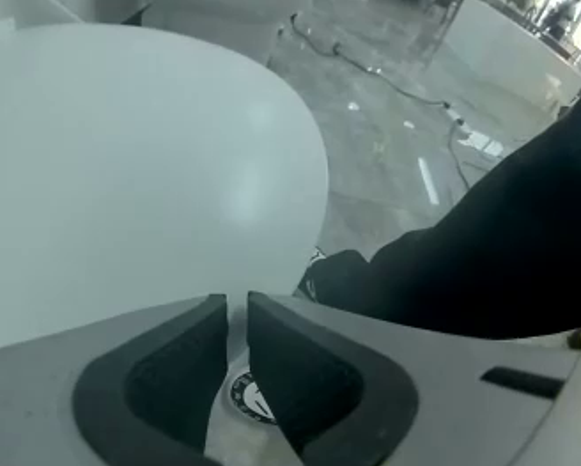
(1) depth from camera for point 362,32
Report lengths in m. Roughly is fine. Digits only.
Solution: 1.69
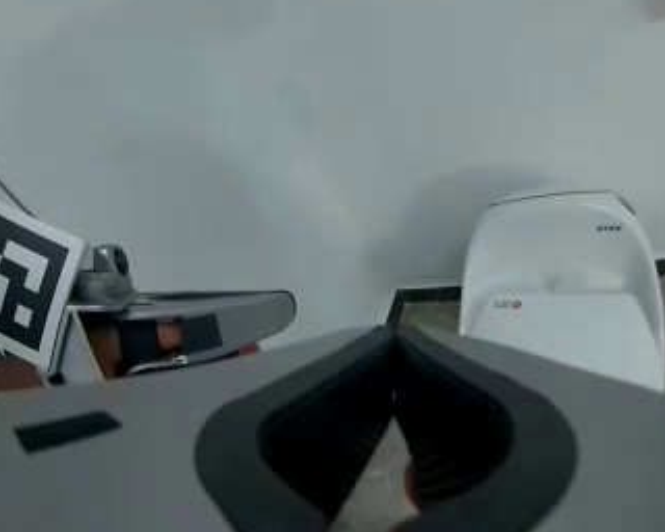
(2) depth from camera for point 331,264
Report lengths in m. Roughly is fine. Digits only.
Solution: 1.07
